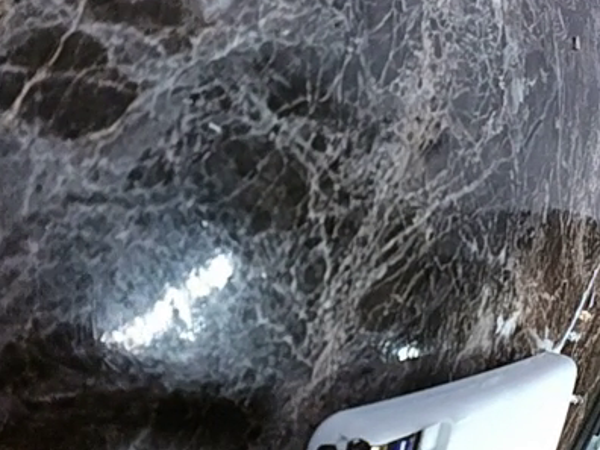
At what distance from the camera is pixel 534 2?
0.15 metres

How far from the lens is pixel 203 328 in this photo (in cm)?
8.5

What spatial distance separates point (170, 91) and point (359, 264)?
55mm

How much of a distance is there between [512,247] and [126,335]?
130 mm

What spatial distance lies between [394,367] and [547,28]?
0.13 metres

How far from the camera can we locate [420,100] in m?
0.12

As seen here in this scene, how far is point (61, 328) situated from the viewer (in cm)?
6.8

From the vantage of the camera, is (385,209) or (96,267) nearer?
(96,267)

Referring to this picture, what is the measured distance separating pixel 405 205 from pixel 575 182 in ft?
0.41

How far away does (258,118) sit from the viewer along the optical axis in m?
0.09

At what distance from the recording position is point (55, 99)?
62 mm

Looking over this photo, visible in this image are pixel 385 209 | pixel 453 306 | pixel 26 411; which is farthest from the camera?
pixel 453 306

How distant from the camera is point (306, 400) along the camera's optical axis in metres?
0.10

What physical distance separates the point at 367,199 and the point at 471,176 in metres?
0.04

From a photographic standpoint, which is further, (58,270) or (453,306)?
(453,306)

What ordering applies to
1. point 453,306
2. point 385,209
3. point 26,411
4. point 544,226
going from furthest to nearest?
1. point 544,226
2. point 453,306
3. point 385,209
4. point 26,411

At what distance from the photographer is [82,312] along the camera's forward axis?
0.07 metres

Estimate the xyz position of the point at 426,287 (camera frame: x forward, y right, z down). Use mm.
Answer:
(128, 32, 16)

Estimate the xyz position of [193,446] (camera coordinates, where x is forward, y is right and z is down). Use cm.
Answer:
(8.7, -1.9, 4.0)

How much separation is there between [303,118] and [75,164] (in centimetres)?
4.2

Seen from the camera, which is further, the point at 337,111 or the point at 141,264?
the point at 337,111

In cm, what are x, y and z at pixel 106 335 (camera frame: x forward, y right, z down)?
(7.3, -2.9, 1.7)

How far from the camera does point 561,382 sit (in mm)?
168
